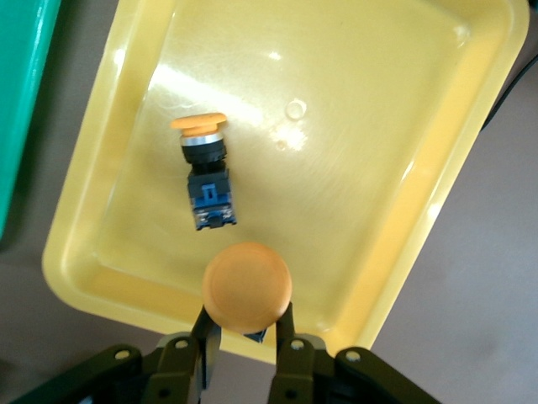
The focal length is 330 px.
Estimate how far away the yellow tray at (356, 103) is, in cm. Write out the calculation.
Actual span ~ 27.0 cm
Edge pixels: (80, 136), (454, 179)
Apparent span = sqrt((454 - 80)**2 + (179 - 136)**2) = 376 px
Distance from the camera = focal length * actual span / apparent span = 330 * 27.0 / 376 = 23.7 cm
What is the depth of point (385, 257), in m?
0.270
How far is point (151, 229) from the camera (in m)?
0.258
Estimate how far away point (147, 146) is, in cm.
24.4
